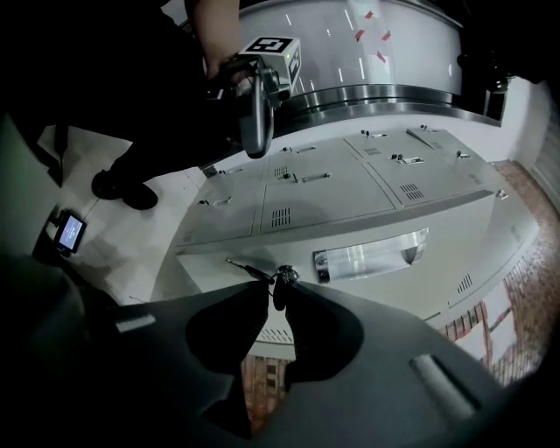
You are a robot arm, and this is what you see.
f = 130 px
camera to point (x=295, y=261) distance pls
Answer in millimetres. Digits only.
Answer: 347
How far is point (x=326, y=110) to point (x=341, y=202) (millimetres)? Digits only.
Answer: 643
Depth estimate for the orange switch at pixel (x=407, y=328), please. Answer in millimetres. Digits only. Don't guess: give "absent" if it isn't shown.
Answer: absent
